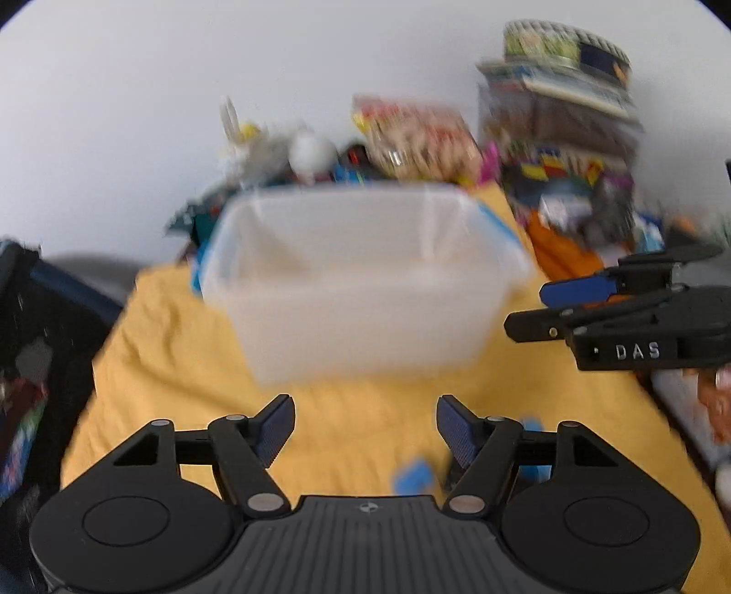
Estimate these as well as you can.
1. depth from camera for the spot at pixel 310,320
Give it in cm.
25.5 cm
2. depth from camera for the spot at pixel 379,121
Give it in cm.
57.2 cm
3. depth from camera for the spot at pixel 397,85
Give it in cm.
57.1 cm
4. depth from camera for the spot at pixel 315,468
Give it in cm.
24.7 cm
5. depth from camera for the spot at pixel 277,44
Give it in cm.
47.5 cm
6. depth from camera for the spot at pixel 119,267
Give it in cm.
70.2 cm
